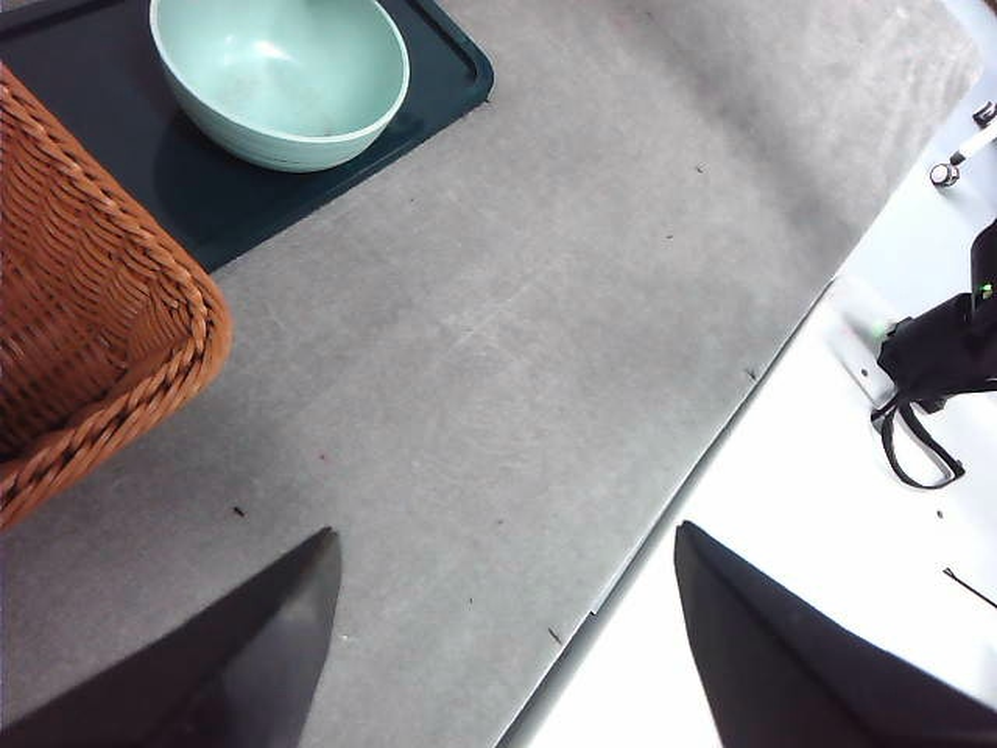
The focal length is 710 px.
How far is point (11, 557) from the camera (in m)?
0.27
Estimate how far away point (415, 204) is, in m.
0.41
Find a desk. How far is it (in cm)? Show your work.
Position in the image: (514, 310)
Edges: (299, 224), (665, 499)
Apparent span = sqrt((665 - 299)^2 + (499 - 224)^2) = 458 px
True span: about 25.1 cm
Depth = focal length * true span / apparent span = 710 * 25.1 / 458 = 38.9 cm
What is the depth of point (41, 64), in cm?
35.1
